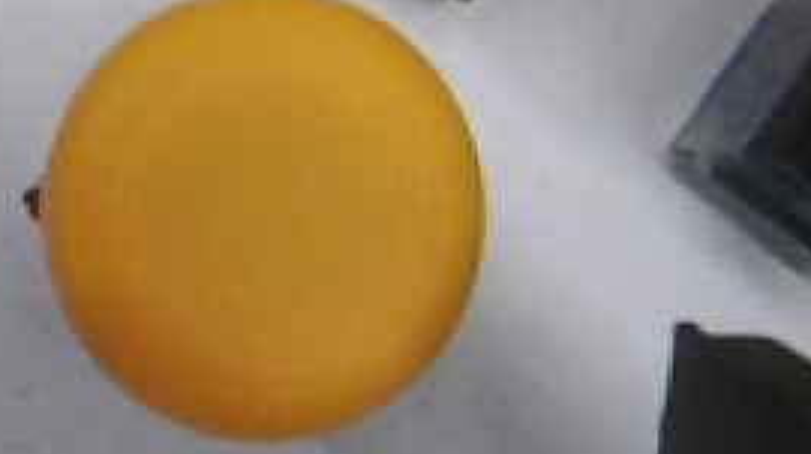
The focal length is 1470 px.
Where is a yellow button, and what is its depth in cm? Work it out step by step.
Location: (265, 181)
Edges: (107, 57), (421, 372)
Span in pixels = sqrt((421 - 107)^2 + (372 - 57)^2) = 445 px
Physical span ≈ 3.8 cm
Distance = focal length * physical span / span in pixels = 1470 * 3.8 / 445 = 12.6 cm
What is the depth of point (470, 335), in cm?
20.3
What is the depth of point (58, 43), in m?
0.197
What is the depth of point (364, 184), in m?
0.124
